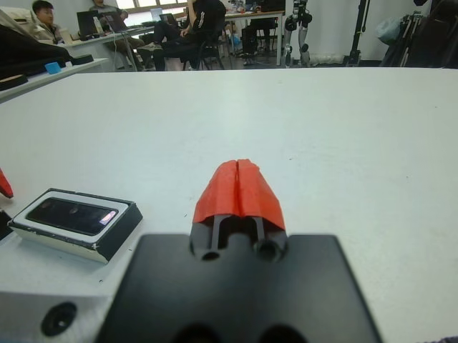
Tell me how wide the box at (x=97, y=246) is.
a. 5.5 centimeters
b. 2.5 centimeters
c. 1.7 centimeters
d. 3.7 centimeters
a.
